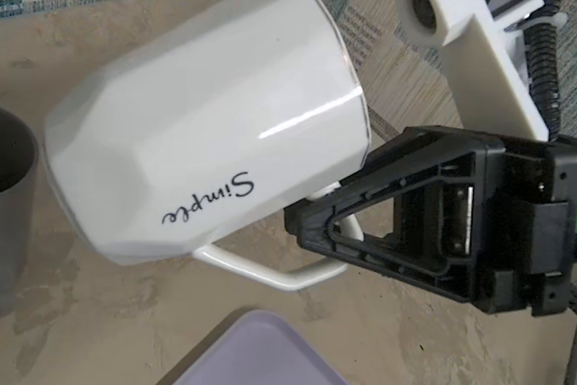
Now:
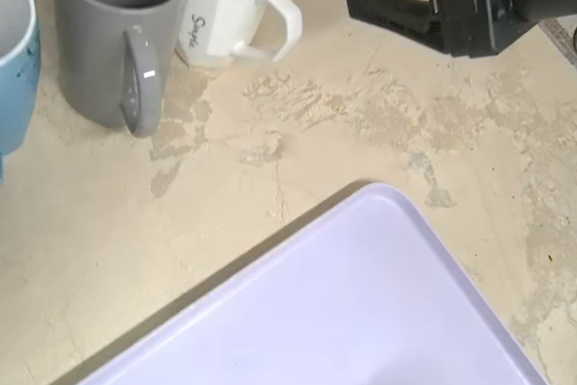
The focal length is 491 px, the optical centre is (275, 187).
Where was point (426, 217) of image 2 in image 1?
[304, 334]
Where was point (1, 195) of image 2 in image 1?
out of view
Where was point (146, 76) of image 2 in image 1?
out of view
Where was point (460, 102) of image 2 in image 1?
hidden
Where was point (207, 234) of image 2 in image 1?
out of view
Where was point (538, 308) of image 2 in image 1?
out of view
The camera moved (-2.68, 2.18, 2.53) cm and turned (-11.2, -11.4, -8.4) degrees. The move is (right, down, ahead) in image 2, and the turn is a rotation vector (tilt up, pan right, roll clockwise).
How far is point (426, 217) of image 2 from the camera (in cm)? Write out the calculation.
Same point in image 1: (304, 334)
Lens distortion: small, but non-square pixels can throw off triangulation
Depth ≈ 42.8 cm
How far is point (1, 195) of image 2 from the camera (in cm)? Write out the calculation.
Same point in image 1: out of view, so can't triangulate
Depth ≈ 32.1 cm
